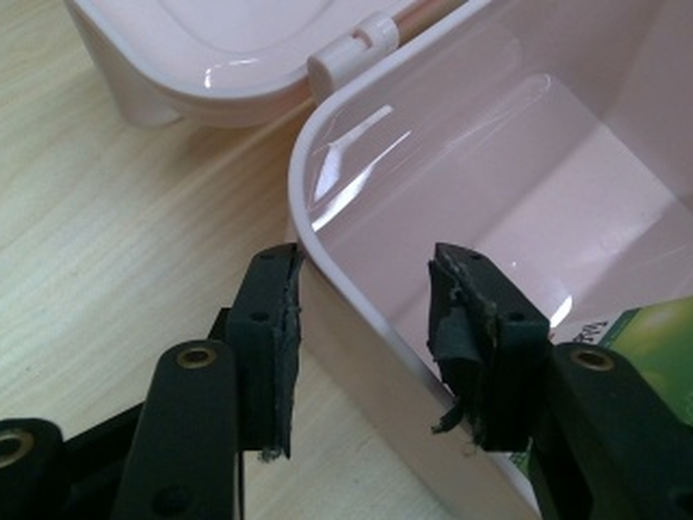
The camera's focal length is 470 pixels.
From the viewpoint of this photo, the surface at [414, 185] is 239 mm away.
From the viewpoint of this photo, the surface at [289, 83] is 92 mm away.
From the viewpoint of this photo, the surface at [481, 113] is 256 mm away.
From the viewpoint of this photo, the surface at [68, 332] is 191 mm away.
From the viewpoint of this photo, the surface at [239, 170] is 224 mm away.
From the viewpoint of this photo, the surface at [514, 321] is 77 mm away.
